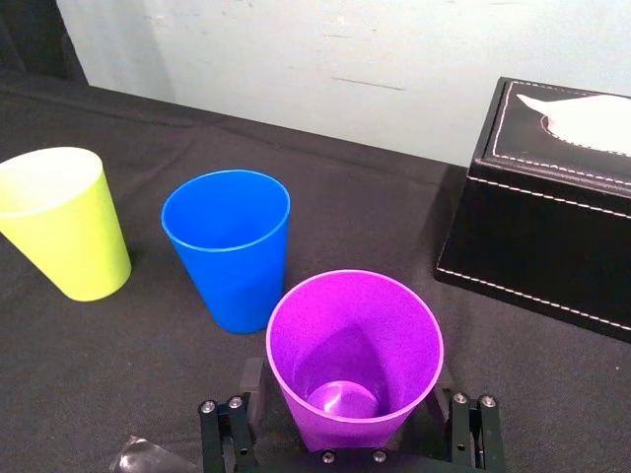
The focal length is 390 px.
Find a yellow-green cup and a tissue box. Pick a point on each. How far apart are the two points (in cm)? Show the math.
Yellow-green cup: pixel (57, 212), depth ≈ 19.4 cm
Tissue box: pixel (537, 241), depth ≈ 21.4 cm
Difference across the image ≈ 25.4 cm
Depth difference = 21.4 − 19.4 = 2.0 cm
Distance = √(difference across the image² + depth difference²) = √(25.4² + 2.0²) = 25.5 cm
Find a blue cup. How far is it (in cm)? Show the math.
Pixel: (227, 217)
Edge pixels: (215, 319), (229, 170)
Span in the image = √((229 − 215)² + (319 − 170)²) = 150 px
Physical span ≈ 8.7 cm
Distance from the camera = focal length × physical span ÷ span in the image = 390 × 8.7 ÷ 150 = 22.6 cm
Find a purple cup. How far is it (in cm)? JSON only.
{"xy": [356, 340], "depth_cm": 18.1}
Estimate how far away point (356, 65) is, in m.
0.606
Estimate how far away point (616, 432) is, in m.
0.195
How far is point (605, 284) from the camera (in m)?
0.213
